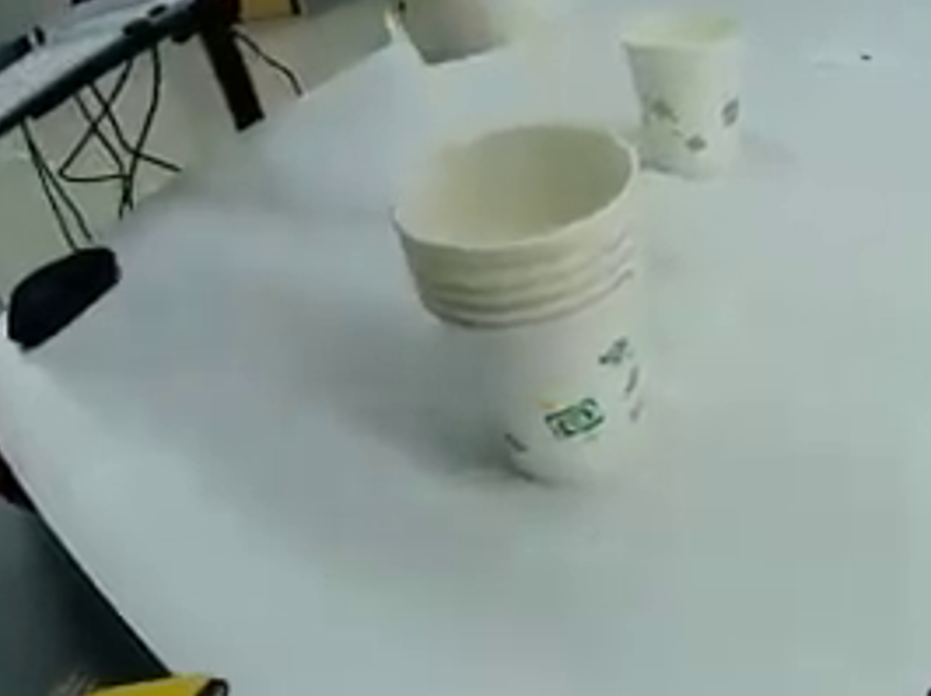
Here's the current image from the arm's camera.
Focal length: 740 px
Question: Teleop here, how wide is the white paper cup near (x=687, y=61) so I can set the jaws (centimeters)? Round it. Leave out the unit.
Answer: 6

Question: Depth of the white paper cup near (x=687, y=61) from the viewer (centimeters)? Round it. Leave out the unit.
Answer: 37

